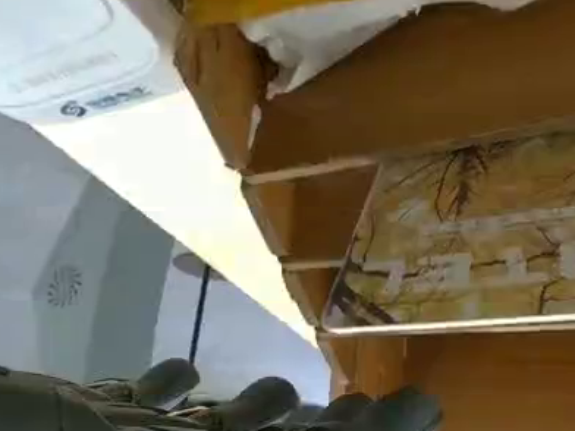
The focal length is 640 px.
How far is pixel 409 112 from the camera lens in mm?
126

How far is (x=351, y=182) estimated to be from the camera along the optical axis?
15.4cm

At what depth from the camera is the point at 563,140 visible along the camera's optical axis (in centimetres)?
11.2

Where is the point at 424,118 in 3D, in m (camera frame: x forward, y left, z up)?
(0.124, -0.026, 0.018)

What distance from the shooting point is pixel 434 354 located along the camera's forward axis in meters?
0.228

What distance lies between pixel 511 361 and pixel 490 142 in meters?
0.121

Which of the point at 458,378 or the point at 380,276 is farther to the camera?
the point at 458,378

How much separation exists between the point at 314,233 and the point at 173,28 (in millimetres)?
76

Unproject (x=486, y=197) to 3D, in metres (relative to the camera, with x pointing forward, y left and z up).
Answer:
(0.107, -0.033, 0.003)

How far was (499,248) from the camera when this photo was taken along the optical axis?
0.096m

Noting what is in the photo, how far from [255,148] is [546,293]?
0.238 feet

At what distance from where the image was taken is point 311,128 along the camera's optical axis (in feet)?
0.443

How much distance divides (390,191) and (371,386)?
0.326 feet

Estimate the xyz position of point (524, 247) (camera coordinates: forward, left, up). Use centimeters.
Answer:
(9.4, -3.4, -0.5)

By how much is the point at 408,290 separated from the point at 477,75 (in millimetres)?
49

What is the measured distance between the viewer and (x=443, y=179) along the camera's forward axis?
0.116m

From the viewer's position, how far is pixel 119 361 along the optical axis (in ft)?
4.645

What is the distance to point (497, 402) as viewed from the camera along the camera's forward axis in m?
0.211

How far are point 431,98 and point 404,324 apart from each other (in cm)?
5.2
